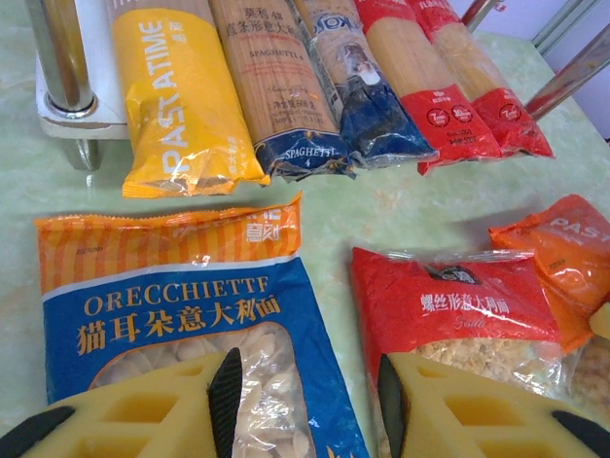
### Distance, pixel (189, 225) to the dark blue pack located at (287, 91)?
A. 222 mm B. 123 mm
B

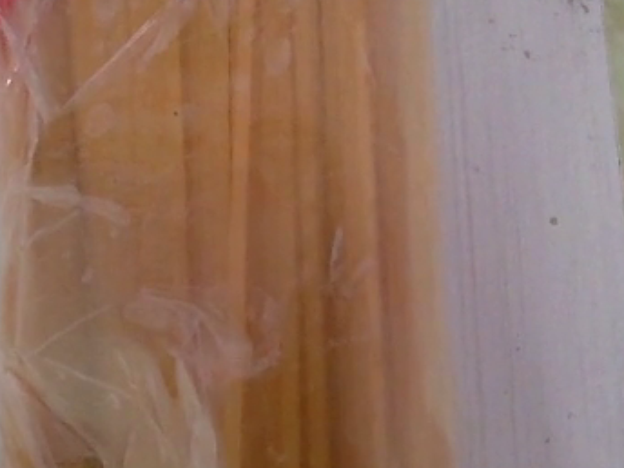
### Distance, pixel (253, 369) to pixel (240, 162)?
24 mm

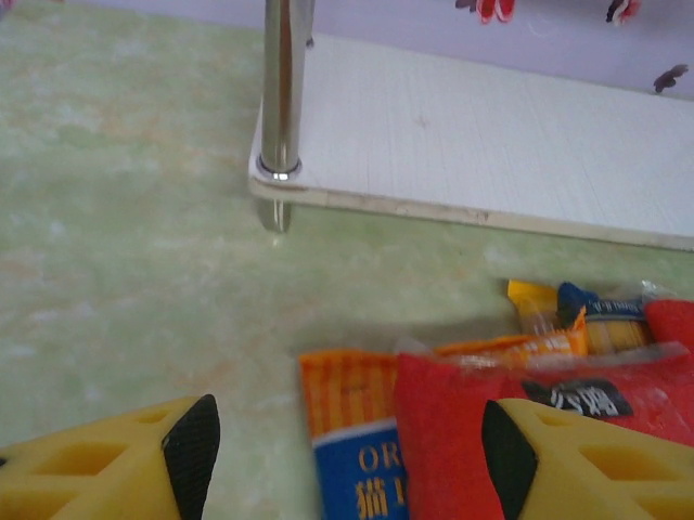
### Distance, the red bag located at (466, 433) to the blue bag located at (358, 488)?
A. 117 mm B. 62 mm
B

